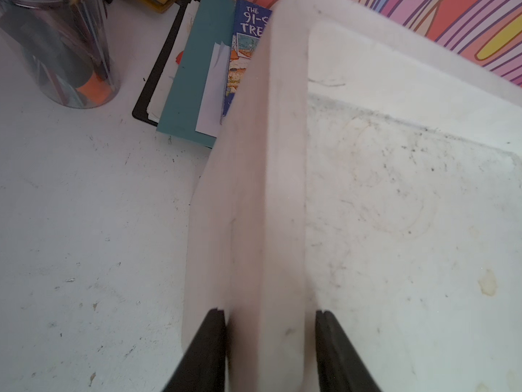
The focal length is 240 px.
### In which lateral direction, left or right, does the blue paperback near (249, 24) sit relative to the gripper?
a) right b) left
b) left

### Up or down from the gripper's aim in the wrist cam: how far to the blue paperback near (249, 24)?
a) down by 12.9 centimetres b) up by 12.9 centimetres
b) up by 12.9 centimetres

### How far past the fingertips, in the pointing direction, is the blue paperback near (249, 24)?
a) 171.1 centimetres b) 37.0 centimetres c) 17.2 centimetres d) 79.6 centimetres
b) 37.0 centimetres

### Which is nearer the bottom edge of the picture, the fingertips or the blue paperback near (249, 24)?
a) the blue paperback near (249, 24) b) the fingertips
b) the fingertips

